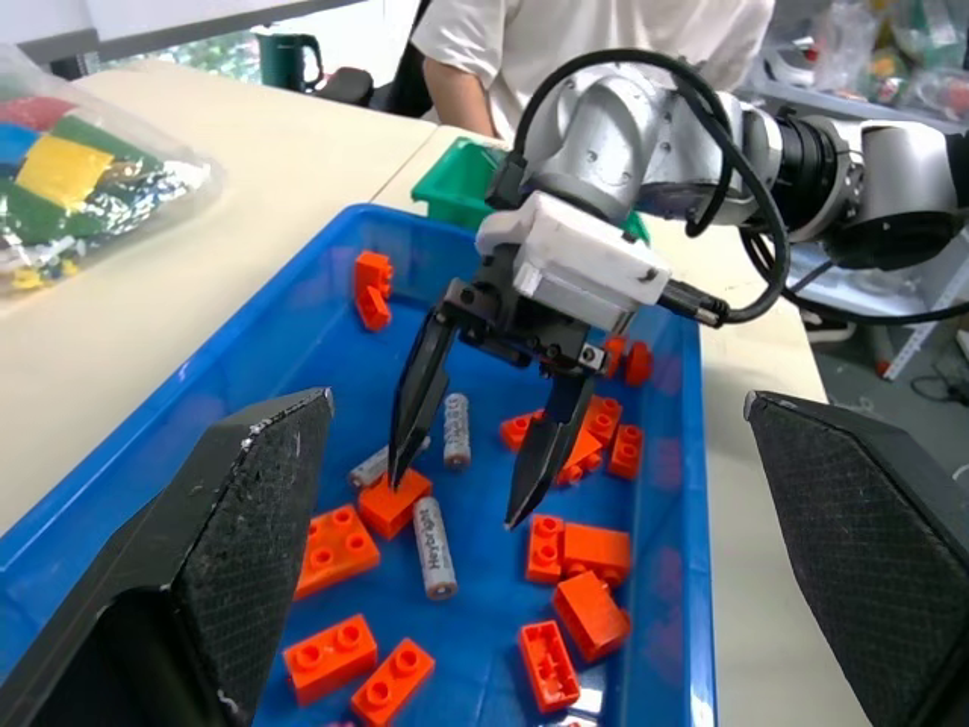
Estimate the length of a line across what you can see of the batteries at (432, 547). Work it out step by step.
True size ≈ 4.4 cm
Edge pixels: (423, 499), (443, 599)
Apparent size = √((443 − 423)² + (599 − 499)²) = 102 px
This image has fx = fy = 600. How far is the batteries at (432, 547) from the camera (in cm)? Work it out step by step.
Depth = focal length × true size / apparent size = 600 × 4.4 / 102 = 25.9 cm
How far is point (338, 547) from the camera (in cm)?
25.1
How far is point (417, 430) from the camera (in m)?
0.254
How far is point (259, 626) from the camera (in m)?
0.071
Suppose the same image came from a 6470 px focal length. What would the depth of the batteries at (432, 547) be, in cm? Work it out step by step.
Depth = focal length × true size / apparent size = 6470 × 4.4 / 102 = 279.1 cm
